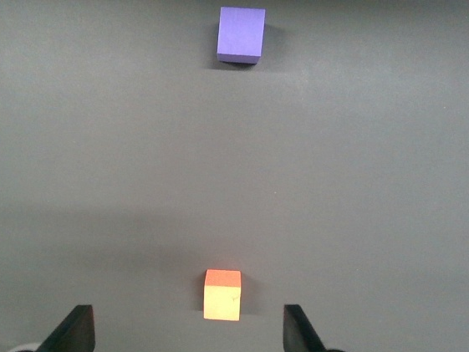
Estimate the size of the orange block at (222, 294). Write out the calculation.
Real span ≈ 8.4 cm
Edge pixels: (221, 319), (223, 270)
Apparent span = √((223 - 221)² + (319 - 270)²) = 49 px
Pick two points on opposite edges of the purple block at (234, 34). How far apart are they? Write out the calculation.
Real span ≈ 6.0 cm
Edge pixels: (219, 33), (262, 37)
Apparent span = √((262 - 219)² + (37 - 33)²) = 43 px
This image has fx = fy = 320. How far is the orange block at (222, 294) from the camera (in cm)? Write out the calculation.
Distance from the camera = focal length · real span / apparent span = 320 · 8.4 / 49 = 54.9 cm
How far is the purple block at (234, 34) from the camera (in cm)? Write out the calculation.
Distance from the camera = focal length · real span / apparent span = 320 · 6.0 / 43 = 44.7 cm
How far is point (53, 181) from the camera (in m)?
0.575
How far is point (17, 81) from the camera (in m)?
0.539
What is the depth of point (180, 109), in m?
0.529
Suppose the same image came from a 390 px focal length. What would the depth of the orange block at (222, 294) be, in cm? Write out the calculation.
Distance from the camera = focal length · real span / apparent span = 390 · 8.4 / 49 = 66.9 cm
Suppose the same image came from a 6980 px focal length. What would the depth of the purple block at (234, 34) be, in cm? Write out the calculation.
Distance from the camera = focal length · real span / apparent span = 6980 · 6.0 / 43 = 974.0 cm
